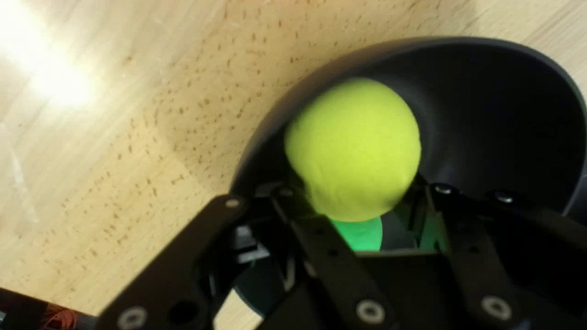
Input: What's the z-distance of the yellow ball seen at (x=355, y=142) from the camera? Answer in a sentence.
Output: Relative to the camera, the yellow ball seen at (x=355, y=142) sits at a depth of 137 mm.
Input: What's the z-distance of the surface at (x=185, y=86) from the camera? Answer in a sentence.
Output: Relative to the camera, the surface at (x=185, y=86) sits at a depth of 163 mm.
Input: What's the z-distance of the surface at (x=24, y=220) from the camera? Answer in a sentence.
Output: Relative to the camera, the surface at (x=24, y=220) sits at a depth of 187 mm.
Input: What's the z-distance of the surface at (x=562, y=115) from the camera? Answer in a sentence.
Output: Relative to the camera, the surface at (x=562, y=115) sits at a depth of 146 mm.
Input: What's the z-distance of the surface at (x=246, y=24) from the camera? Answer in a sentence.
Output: Relative to the camera, the surface at (x=246, y=24) sits at a depth of 153 mm.
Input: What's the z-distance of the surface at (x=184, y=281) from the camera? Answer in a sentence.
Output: Relative to the camera, the surface at (x=184, y=281) sits at a depth of 85 mm.
